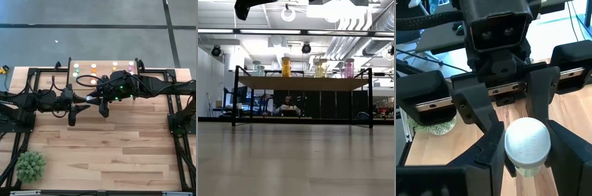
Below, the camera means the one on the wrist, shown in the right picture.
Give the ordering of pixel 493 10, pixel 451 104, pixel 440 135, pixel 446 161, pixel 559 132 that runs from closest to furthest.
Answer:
pixel 559 132 → pixel 493 10 → pixel 451 104 → pixel 446 161 → pixel 440 135

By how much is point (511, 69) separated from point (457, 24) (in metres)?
0.884

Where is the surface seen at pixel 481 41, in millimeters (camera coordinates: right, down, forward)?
(-9, -44, 138)

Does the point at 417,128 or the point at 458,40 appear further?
the point at 458,40

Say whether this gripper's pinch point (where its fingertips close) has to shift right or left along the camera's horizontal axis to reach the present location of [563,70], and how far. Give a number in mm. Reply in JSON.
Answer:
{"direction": "right", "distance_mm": 48}

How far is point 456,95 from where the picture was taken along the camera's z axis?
14.9 cm

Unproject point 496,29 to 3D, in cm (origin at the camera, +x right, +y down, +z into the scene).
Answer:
(0.2, -5.1, 13.1)

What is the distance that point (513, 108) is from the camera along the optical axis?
574mm

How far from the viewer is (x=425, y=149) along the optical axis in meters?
0.547

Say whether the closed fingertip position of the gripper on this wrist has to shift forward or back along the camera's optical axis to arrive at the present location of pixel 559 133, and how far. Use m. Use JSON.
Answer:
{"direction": "back", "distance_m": 0.024}

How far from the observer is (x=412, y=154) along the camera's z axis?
54.6 centimetres

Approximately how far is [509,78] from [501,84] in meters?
0.010

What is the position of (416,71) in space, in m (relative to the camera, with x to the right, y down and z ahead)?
(-0.224, -0.077, 0.530)

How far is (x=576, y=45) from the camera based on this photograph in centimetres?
16.4

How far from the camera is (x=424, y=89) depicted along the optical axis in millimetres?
150

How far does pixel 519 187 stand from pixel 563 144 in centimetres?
38.1

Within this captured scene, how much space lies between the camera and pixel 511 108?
1.890 feet

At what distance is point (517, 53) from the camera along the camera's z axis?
0.164 metres

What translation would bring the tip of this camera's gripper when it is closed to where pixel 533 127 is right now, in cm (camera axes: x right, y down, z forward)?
(0.2, -0.2, -1.0)

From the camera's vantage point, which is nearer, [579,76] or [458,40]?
[579,76]

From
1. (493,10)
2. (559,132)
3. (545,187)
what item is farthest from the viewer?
(545,187)

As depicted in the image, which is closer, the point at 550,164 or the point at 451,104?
the point at 550,164

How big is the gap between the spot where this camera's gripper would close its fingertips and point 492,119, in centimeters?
4.5

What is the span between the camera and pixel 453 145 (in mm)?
533

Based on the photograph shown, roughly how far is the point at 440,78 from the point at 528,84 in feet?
0.253

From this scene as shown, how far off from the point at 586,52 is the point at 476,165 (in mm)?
150

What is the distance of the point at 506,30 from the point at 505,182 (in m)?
0.383
